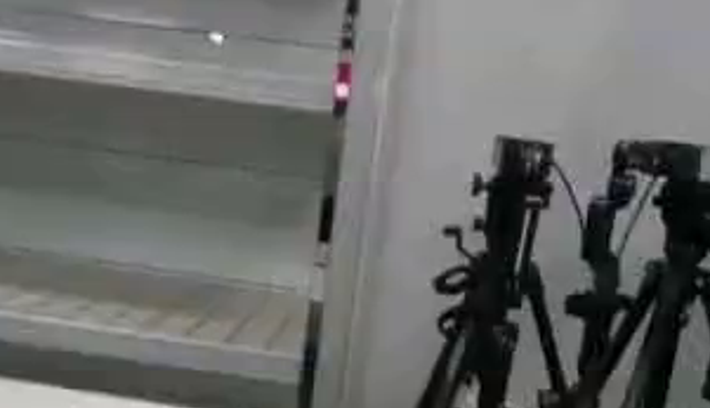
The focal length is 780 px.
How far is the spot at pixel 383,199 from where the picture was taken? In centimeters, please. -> 153.2
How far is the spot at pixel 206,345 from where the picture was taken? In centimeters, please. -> 104.9
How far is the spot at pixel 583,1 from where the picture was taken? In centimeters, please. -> 150.8
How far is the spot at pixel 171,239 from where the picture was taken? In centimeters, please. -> 143.1
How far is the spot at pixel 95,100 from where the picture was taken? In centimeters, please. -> 143.0
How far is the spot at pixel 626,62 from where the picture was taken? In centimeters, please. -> 151.3
